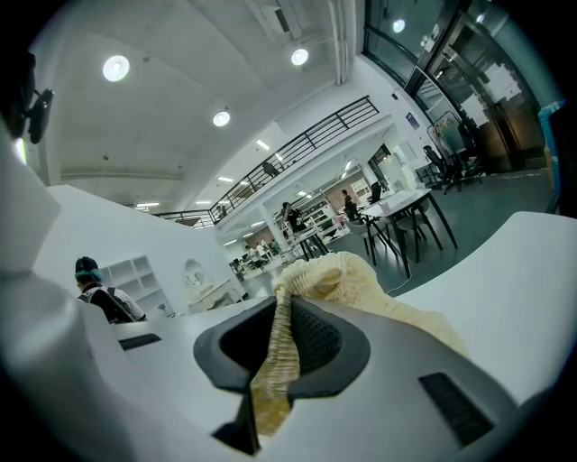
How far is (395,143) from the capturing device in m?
3.65

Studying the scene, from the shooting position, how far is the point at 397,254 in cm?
165.8

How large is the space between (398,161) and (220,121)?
5946 mm

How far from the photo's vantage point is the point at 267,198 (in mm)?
4883

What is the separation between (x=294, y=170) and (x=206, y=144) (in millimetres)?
3873

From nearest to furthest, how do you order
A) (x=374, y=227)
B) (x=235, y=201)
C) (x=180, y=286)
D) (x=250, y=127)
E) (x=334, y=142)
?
1. (x=374, y=227)
2. (x=180, y=286)
3. (x=334, y=142)
4. (x=250, y=127)
5. (x=235, y=201)

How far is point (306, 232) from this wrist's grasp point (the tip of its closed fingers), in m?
3.08

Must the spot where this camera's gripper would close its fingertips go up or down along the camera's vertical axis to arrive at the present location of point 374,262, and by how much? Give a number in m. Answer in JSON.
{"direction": "down", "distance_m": 0.439}

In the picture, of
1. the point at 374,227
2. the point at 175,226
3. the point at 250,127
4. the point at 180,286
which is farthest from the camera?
the point at 250,127

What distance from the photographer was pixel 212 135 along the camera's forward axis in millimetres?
4401

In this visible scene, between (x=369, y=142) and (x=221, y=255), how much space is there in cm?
621.5

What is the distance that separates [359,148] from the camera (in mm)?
4231

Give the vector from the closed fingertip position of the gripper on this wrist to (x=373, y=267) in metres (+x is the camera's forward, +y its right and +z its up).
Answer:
(1.643, 1.282, -0.514)

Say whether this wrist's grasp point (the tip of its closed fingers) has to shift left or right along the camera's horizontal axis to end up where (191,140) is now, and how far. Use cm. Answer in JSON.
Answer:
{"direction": "left", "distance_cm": 368.6}

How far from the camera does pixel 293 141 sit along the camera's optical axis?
14.331 ft

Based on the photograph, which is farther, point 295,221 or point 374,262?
point 295,221

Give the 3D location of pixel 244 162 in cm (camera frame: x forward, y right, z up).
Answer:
(712.0, -232.4, 371.1)

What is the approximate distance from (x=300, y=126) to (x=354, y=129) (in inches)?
75.64

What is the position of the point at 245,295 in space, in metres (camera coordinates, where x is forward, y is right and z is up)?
(3.645, -1.166, -1.941)

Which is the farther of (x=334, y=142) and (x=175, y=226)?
(x=334, y=142)

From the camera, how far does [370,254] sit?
2.19m

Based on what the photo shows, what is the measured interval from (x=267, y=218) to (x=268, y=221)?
10.5 centimetres

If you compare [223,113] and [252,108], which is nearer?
[223,113]

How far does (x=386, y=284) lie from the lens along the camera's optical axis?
1291 millimetres

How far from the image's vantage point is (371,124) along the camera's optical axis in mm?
3306

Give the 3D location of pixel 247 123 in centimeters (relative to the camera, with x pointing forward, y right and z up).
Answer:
(443.4, -149.1, 409.1)

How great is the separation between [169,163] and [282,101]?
5.35m
